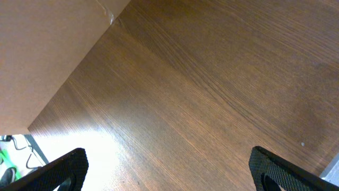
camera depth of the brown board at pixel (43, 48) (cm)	37.3
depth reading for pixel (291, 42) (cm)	33.4
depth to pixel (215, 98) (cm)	35.3
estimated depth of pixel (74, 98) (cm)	45.4
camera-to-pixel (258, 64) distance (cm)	34.3
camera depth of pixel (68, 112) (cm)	45.1
